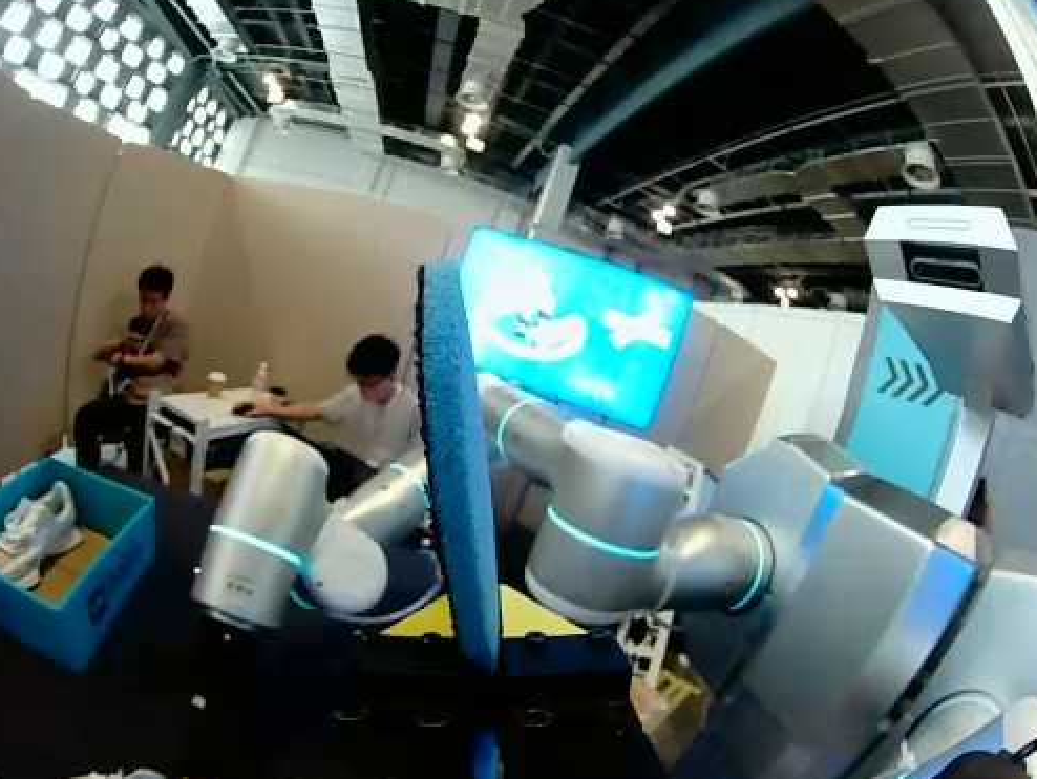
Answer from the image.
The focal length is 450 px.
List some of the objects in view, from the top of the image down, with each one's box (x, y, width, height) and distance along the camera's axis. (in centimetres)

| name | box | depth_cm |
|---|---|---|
| large blue screen | [462, 227, 231, 201] | 190.9 |
| white table | [143, 388, 138, 105] | 152.3 |

